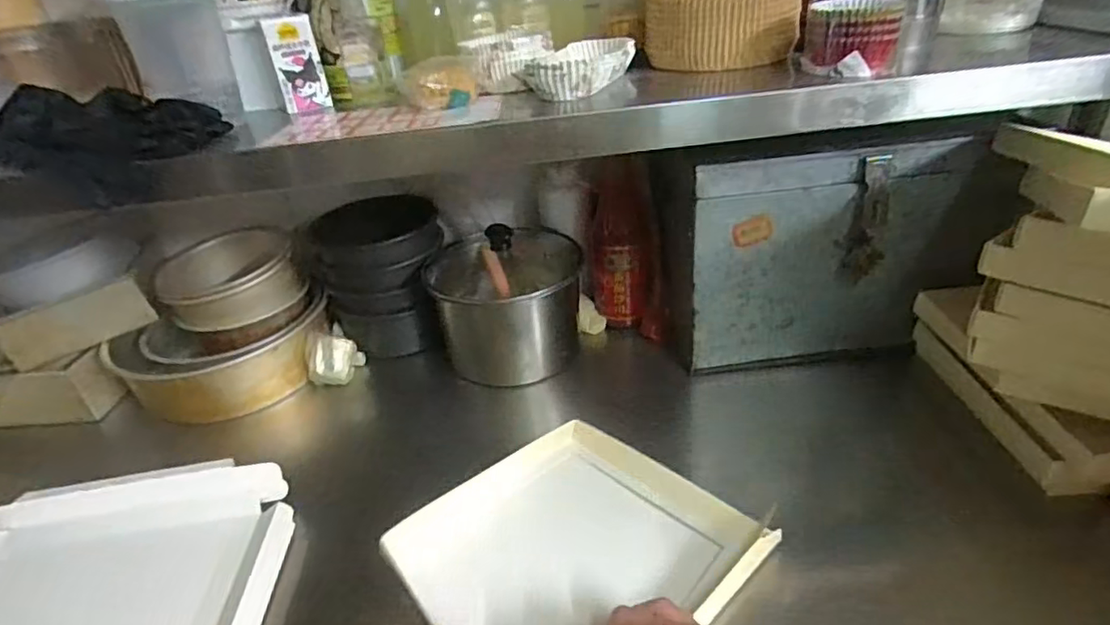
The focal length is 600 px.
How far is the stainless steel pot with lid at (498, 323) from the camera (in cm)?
77.3
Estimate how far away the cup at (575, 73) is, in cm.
58.0
